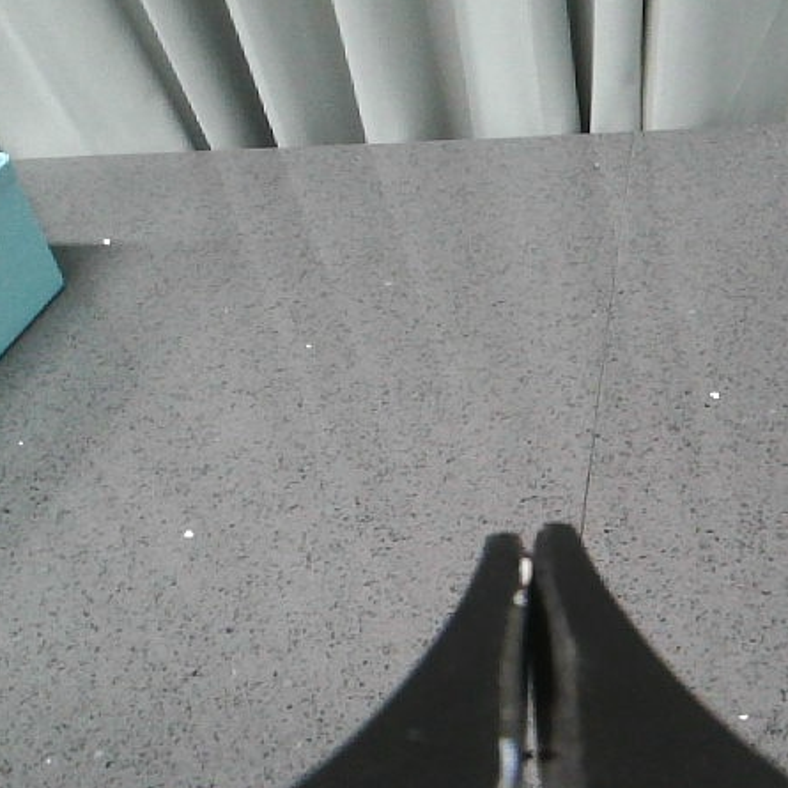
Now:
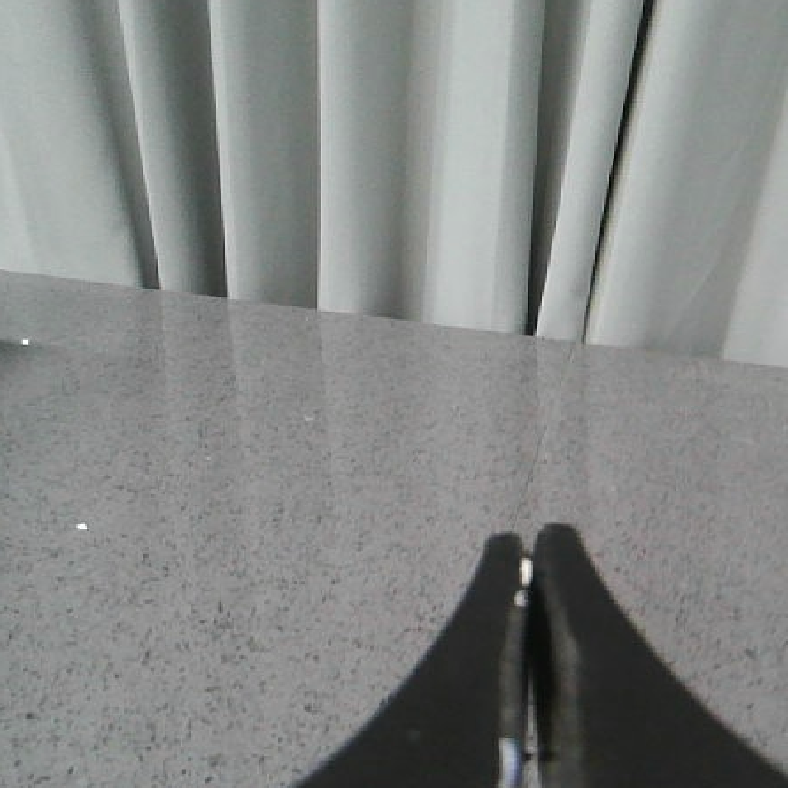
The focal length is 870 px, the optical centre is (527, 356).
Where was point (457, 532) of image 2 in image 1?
[550, 389]
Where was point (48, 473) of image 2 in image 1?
[173, 388]
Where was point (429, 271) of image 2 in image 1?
[470, 83]
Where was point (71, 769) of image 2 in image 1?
[276, 674]
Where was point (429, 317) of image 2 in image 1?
[480, 132]
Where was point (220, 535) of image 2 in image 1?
[339, 428]
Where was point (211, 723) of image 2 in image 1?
[377, 616]
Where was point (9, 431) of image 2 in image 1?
[125, 347]
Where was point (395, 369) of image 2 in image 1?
[458, 205]
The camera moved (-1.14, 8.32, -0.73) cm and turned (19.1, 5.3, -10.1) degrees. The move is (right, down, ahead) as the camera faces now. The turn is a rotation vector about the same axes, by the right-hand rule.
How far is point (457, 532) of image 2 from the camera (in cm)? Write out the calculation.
Match in image 1: (550, 389)
Lens distortion: small
Without the rotation = (550, 389) rotated by (-19.1, -5.3, 10.1) degrees = (434, 690)
Shift in y = 690 - 532 = 158 px
Pixels from centre = 690 - 356 = 334 px
Depth = (focal length * move down - pixels from centre * move ahead) / shift = (870 * 8.32 - 334 * (-0.73)) / 158 = (7238.4 - (-243.82)) / 158 = 7482.22 / 158 = 47.4 cm
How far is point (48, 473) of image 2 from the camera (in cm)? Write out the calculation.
Match in image 1: (173, 388)
Lens distortion: small
Without the rotation = (173, 388) rotated by (-19.1, -5.3, 10.1) degrees = (23, 621)
Shift in y = 621 - 473 = 148 px
Pixels from centre = 621 - 356 = 265 px
Depth = (focal length * move down - pixels from centre * move ahead) / shift = (870 * 8.32 - 265 * (-0.73)) / 148 = (7238.4 - (-193.45)) / 148 = 7431.85 / 148 = 50.2 cm
